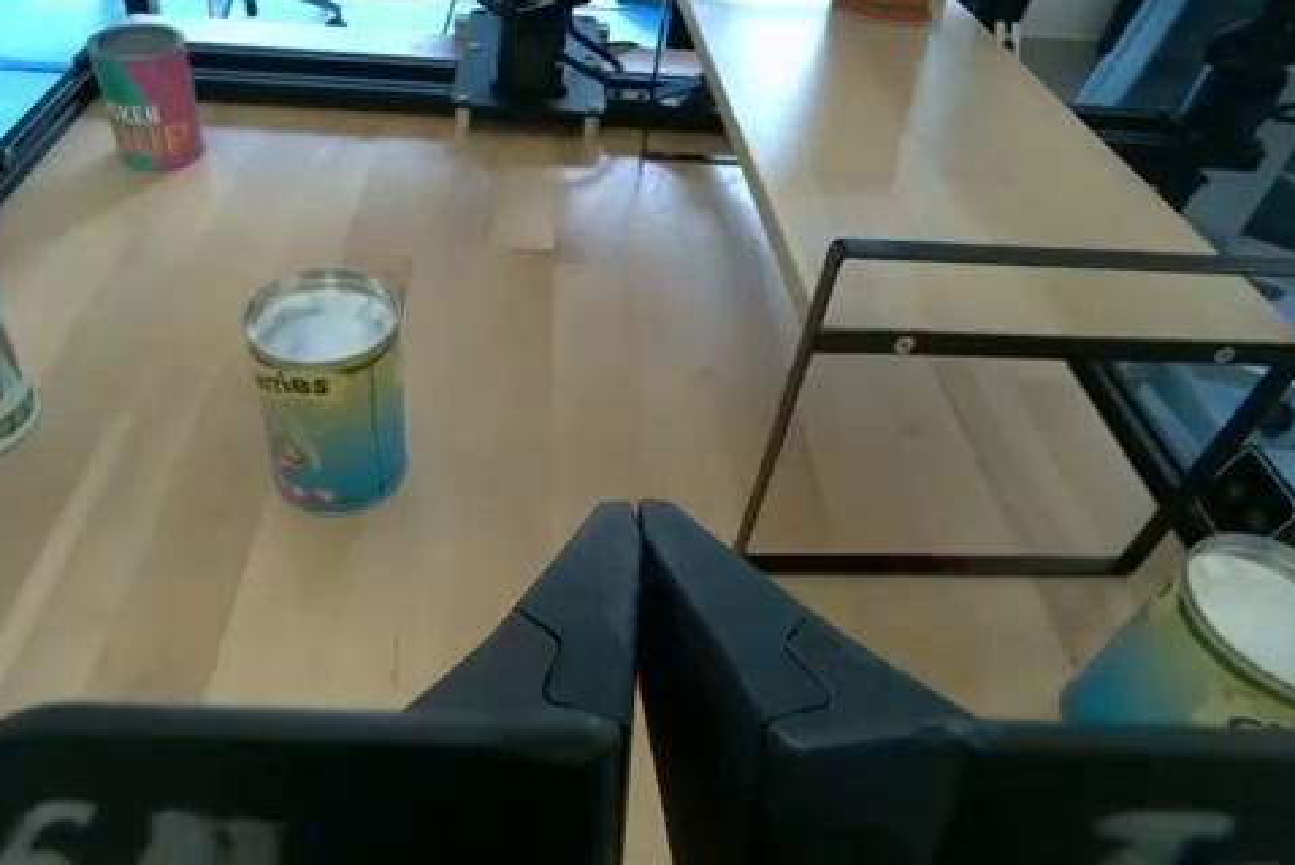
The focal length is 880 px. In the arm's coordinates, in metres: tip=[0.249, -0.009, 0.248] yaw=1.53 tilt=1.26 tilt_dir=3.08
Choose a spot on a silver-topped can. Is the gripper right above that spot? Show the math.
Silver-topped can: pixel (1261, 649)
Going straight down, the gripper lands: below the image
Gap right in the image ≈ 0.242 m
Gap up in the image ≈ 0.103 m
Image right, in the arm's axes = (cos(yaw), sin(yaw)) = (cos(1.53), sin(1.53)) = (0.041, 0.999)
Image up, in the arm's axes = (-sin(yaw), cos(yaw)) = (-0.999, 0.041)
Move = gap right * image right + gap up * image up = 0.242 * (0.041, 0.999) + 0.103 * (-0.999, 0.041) = (-0.093, 0.246) m
New position = tip + move = (0.249, -0.009) + (-0.093, 0.246) = (0.156, 0.237) m
Distance to move = sqrt((-0.093)^2 + 0.246^2) = 0.263 m
Lined up (within 0.02 m)? 0.263 >= 0.02, so no
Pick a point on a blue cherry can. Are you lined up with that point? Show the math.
Blue cherry can: pixel (321, 321)
Going straight down, the gripper lands: below the image
Gap right in the image ≈ -0.101 m
Gap up in the image ≈ 0.246 m
Image right, in the arm's axes = (cos(yaw), sin(yaw)) = (cos(1.53), sin(1.53)) = (0.041, 0.999)
Image up, in the arm's axes = (-sin(yaw), cos(yaw)) = (-0.999, 0.041)
Move = gap right * image right + gap up * image up = -0.101 * (0.041, 0.999) + 0.246 * (-0.999, 0.041) = (-0.250, -0.091) m
New position = tip + move = (0.249, -0.009) + (-0.250, -0.091) = (-0.001, -0.100) m
Distance to move = sqrt((-0.250)^2 + (-0.091)^2) = 0.266 m
Lined up (within 0.02 m)? 0.266 >= 0.02, so no
